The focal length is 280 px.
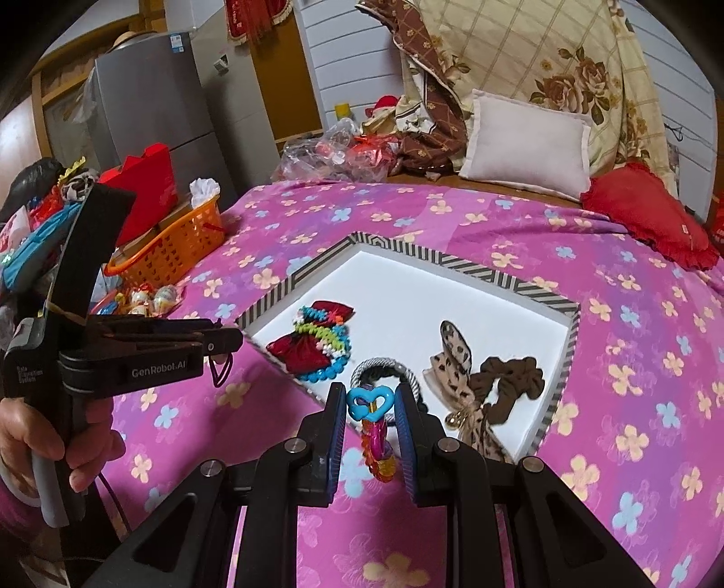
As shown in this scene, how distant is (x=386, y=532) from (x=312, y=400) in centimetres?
14.1

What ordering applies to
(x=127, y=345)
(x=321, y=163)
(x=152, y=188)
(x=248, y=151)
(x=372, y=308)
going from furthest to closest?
(x=248, y=151)
(x=321, y=163)
(x=152, y=188)
(x=372, y=308)
(x=127, y=345)

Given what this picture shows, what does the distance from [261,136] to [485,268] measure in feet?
5.044

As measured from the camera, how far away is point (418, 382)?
233 millimetres

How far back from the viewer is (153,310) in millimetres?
407

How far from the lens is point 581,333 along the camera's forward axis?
9.74 inches

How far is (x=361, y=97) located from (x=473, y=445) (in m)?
1.251

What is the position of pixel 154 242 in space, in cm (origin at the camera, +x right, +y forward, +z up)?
(-41.7, 42.2, 15.7)

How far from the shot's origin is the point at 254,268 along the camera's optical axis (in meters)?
0.466

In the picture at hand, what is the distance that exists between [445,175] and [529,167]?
0.269 m

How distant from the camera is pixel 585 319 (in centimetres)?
25.9

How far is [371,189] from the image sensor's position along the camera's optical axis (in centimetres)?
65.4

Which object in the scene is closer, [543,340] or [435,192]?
[543,340]

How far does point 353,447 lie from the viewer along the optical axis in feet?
0.715

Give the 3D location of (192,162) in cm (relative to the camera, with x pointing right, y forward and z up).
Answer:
(-84.1, 100.5, 77.6)

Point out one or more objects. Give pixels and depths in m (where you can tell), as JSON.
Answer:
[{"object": "blue heart", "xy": [369, 400], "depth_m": 0.125}, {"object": "grey fridge", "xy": [150, 112]}, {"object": "striped-rim white tray", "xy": [561, 361], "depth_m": 0.220}]

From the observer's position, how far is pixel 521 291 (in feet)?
0.906

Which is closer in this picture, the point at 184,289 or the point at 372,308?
the point at 372,308
